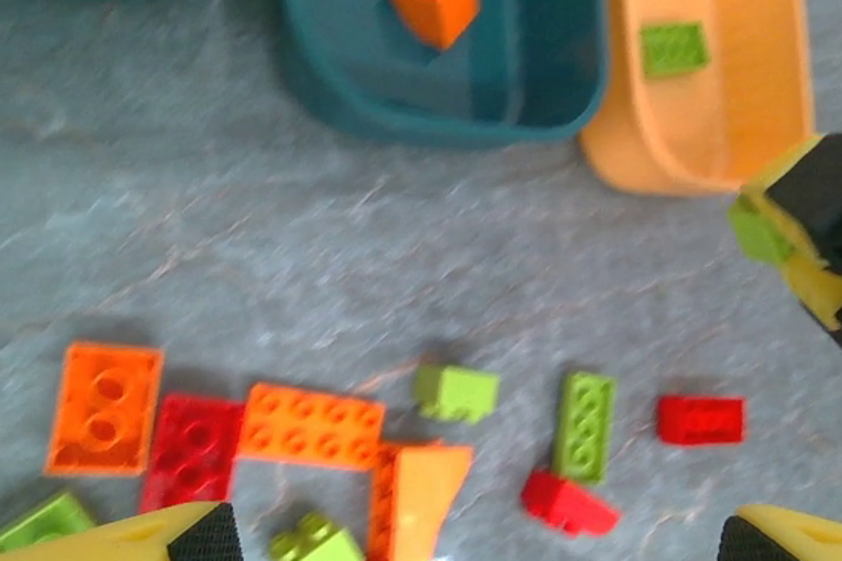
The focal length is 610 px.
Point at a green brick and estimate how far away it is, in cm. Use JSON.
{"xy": [578, 445], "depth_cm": 35.6}
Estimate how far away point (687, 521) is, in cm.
41.4
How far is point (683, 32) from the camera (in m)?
0.415
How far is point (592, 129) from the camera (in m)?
0.360
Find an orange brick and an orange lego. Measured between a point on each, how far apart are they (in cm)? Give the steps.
Orange brick: at (296, 426), depth ≈ 27.5 cm
Orange lego: at (108, 393), depth ≈ 23.0 cm
Gap in the image plane ≈ 6.4 cm
Depth gap = 27.5 - 23.0 = 4.5 cm
Total distance = sqrt(gap in the image plane^2 + depth gap^2) = sqrt(6.4^2 + 4.5^2) = 7.8 cm
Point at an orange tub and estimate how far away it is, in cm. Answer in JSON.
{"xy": [695, 132], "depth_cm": 43.2}
